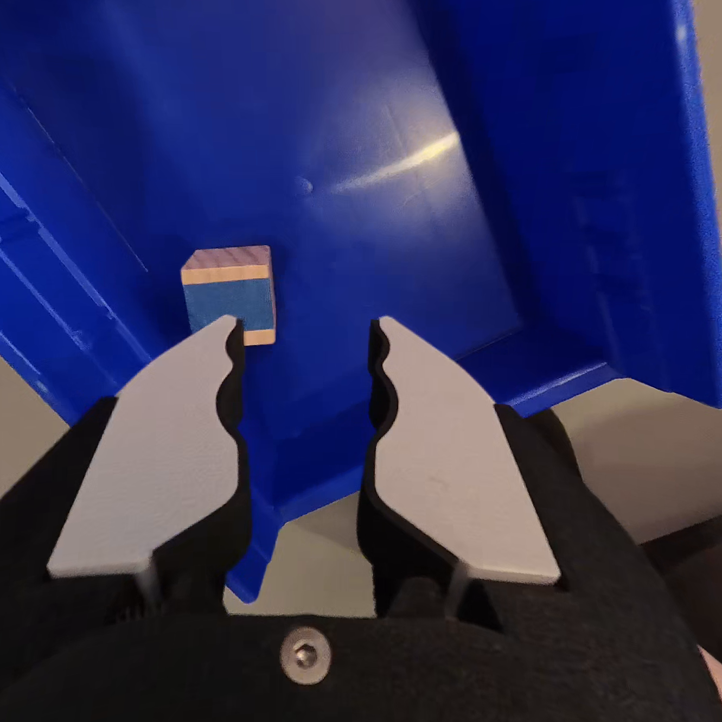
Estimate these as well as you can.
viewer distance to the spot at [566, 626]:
2.4 in
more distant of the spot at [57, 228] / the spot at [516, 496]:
the spot at [57, 228]
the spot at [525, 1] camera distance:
6.1 in
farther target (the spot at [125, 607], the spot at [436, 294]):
the spot at [436, 294]
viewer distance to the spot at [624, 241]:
7.0 in
